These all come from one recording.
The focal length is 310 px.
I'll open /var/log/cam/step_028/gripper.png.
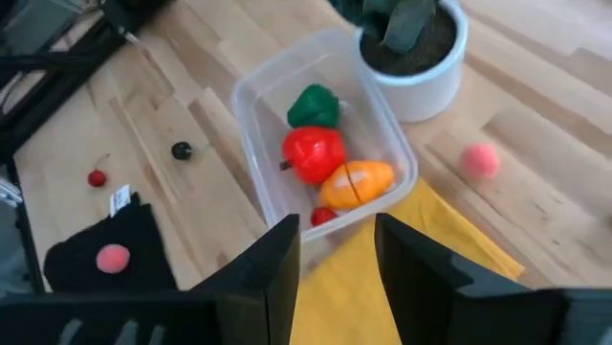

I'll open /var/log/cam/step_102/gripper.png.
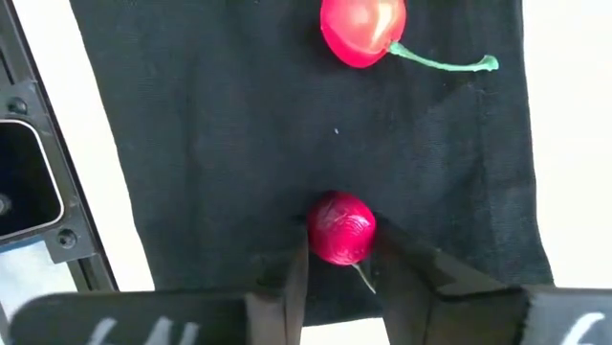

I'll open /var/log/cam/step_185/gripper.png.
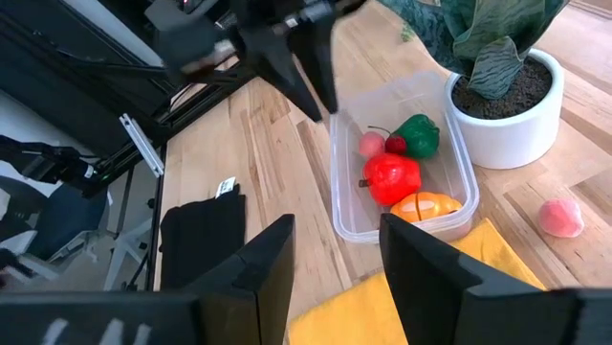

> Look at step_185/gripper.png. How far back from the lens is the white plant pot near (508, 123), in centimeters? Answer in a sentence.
From where the picture was taken, the white plant pot near (508, 123) is about 25.8 centimetres away.
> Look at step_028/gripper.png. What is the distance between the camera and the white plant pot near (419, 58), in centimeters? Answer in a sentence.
The white plant pot near (419, 58) lies at roughly 25.6 centimetres from the camera.
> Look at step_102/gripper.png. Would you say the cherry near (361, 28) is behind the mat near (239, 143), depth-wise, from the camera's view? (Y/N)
N
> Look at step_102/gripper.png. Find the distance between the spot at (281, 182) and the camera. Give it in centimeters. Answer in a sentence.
From the lens, the spot at (281, 182) is about 10.9 centimetres away.
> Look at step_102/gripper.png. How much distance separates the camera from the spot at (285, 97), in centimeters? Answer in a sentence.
Along the camera's viewing axis, the spot at (285, 97) is 10.3 centimetres out.
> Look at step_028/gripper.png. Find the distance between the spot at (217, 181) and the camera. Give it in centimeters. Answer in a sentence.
The spot at (217, 181) is at a depth of 38.0 centimetres.
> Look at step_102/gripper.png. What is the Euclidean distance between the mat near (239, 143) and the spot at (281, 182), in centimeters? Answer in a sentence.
The vector from the mat near (239, 143) to the spot at (281, 182) has a length of 2.0 centimetres.
